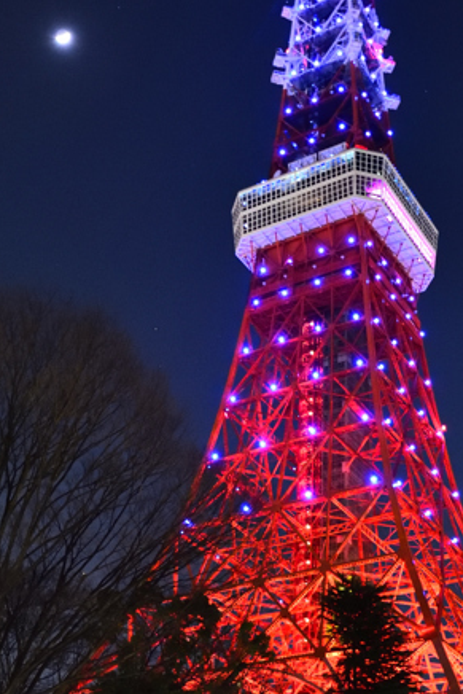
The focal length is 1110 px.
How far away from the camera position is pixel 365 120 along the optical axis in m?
63.1

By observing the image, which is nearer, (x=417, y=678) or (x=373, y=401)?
(x=417, y=678)

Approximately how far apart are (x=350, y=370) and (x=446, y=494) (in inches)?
270

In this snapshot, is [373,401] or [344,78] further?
[344,78]

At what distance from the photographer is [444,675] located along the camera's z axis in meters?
39.4

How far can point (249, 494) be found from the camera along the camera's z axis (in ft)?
143

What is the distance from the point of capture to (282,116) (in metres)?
65.0

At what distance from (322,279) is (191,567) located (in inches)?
1214

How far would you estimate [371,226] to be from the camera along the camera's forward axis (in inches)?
2241

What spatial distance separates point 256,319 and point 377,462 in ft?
43.0

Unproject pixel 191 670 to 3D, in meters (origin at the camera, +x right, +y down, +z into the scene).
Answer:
(-0.89, 7.23, 24.37)

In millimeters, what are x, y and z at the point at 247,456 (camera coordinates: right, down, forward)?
(691, 4713, 47803)

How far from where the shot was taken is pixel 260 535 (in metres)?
43.2

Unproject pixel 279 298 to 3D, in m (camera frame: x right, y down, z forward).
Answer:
(2.35, -2.34, 55.28)

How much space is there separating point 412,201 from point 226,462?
2182 cm

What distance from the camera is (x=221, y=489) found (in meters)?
25.3

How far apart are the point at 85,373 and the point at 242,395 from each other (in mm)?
31248

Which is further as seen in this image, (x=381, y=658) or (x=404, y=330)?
(x=404, y=330)

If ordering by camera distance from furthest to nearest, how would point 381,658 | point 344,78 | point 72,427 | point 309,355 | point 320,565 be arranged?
point 344,78
point 309,355
point 320,565
point 381,658
point 72,427

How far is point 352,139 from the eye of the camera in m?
60.4

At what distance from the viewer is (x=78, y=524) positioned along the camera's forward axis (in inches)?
800

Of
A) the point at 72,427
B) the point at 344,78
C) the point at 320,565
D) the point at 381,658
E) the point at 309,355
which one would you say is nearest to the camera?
the point at 72,427

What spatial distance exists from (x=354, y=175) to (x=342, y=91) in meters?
9.74
